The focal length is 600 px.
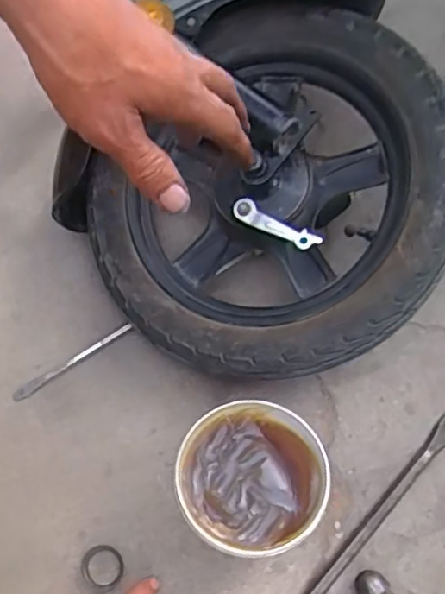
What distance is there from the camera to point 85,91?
297mm

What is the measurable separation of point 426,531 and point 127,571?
286 mm

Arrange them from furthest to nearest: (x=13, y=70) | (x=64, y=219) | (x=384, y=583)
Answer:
(x=13, y=70) > (x=64, y=219) > (x=384, y=583)

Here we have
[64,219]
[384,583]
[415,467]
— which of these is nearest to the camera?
[384,583]

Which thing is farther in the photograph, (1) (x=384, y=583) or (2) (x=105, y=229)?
(2) (x=105, y=229)

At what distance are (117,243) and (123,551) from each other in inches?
11.67

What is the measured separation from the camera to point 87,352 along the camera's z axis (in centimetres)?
62.3

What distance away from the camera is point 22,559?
1.777 feet

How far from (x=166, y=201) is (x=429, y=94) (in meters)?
0.326

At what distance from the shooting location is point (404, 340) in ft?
2.089

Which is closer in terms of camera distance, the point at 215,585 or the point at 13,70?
the point at 215,585

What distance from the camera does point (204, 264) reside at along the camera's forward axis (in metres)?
0.613

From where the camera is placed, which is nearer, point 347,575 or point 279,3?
point 347,575

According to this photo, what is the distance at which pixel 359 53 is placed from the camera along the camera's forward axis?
587 millimetres

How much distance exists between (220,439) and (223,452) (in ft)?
0.038

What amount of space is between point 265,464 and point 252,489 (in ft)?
0.077

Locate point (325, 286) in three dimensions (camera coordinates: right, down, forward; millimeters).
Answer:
(96, -8, 577)

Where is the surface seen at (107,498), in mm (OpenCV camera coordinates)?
(-113, 197, 566)

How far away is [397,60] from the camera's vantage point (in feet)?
1.903

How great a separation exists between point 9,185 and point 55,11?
46.1 centimetres

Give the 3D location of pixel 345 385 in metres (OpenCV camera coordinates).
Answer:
(0.125, 0.091, 0.616)

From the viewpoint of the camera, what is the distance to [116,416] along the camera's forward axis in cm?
60.0

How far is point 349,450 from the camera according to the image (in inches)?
23.21
